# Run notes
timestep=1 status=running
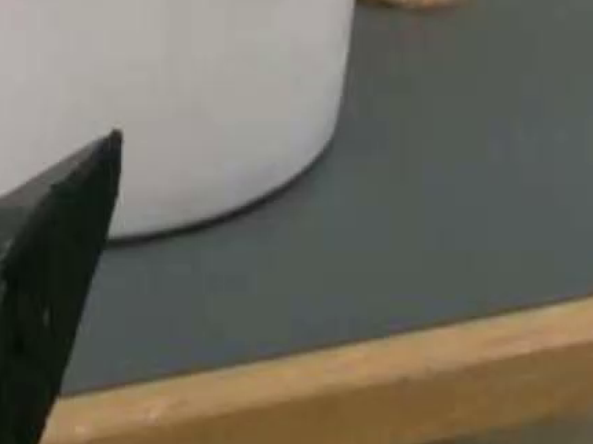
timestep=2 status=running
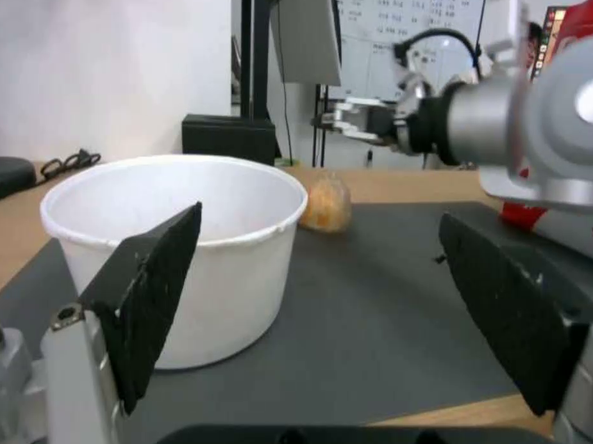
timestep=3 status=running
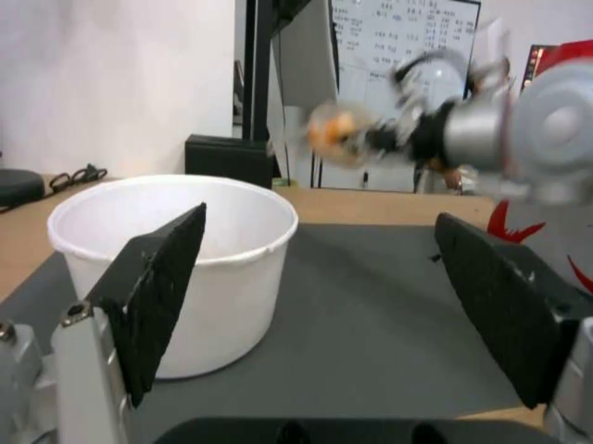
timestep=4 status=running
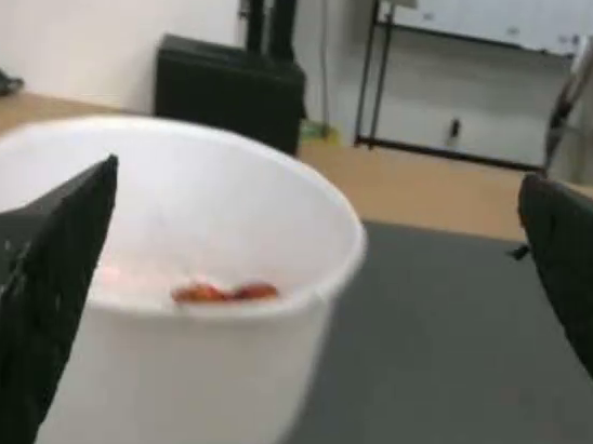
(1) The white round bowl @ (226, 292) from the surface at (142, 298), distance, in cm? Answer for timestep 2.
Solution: Straight-line distance, the white round bowl @ (226, 292) to the surface at (142, 298): 16.4 cm.
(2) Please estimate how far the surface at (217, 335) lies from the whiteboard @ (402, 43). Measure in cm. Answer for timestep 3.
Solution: In the real scene, the surface at (217, 335) and the whiteboard @ (402, 43) are separated by 316.1 cm, point to point.
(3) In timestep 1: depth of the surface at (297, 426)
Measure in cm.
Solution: The surface at (297, 426) has a depth from the camera of 21.4 cm.
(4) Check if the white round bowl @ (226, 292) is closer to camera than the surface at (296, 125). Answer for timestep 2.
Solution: yes
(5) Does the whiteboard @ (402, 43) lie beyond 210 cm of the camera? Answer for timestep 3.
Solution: yes
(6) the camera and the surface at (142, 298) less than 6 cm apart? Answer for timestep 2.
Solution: no
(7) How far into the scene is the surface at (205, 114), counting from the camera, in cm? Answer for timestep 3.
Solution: The camera is separated from the surface at (205, 114) by 78.6 cm.
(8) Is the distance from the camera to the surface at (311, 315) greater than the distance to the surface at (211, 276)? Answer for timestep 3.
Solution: yes
